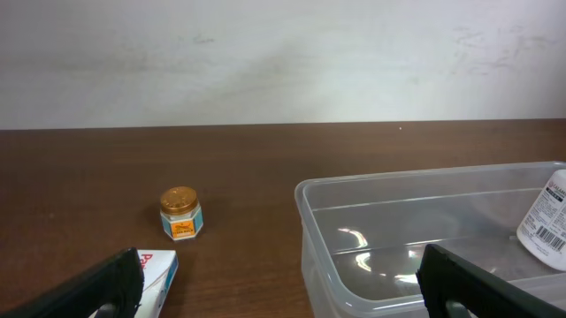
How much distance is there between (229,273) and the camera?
29.0 centimetres

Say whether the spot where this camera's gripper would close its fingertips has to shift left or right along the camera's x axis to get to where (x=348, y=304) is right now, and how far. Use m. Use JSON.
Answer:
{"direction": "right", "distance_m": 0.037}

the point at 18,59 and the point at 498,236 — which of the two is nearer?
the point at 498,236

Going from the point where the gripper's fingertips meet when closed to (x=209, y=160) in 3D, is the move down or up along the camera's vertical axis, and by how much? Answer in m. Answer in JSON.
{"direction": "up", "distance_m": 0.033}

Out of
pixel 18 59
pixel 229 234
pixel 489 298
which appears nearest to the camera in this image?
pixel 489 298

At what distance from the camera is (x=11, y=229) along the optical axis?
0.33m

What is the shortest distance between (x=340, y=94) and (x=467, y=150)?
27.6 cm

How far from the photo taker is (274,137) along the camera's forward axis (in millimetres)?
572

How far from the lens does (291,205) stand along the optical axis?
0.39m

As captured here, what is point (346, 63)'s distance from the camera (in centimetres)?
59.5

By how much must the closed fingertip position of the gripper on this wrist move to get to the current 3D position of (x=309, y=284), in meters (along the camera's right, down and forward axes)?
(0.025, 0.086, 0.179)

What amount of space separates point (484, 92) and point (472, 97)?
1.16 inches

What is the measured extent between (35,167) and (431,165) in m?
0.65

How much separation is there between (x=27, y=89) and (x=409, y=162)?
70.5 centimetres

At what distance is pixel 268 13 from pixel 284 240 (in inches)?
16.36

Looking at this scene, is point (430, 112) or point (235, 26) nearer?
point (235, 26)

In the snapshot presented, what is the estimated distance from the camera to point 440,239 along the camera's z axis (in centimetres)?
33.6

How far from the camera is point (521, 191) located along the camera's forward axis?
32.1 cm

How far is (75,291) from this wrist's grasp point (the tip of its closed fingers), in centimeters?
5.6

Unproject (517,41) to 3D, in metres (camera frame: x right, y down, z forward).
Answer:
(0.519, -0.262, 0.632)

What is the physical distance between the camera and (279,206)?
0.39 meters

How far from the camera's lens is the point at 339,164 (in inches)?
19.30

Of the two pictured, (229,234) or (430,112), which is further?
(430,112)

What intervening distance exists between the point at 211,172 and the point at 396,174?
28.2 centimetres

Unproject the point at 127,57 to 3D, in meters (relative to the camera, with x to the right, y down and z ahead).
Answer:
(-0.289, -0.188, 0.525)

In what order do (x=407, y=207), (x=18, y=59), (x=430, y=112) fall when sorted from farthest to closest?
1. (x=430, y=112)
2. (x=18, y=59)
3. (x=407, y=207)

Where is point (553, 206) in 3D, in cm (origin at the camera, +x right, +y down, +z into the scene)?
(28.6, 5.0, 30.3)
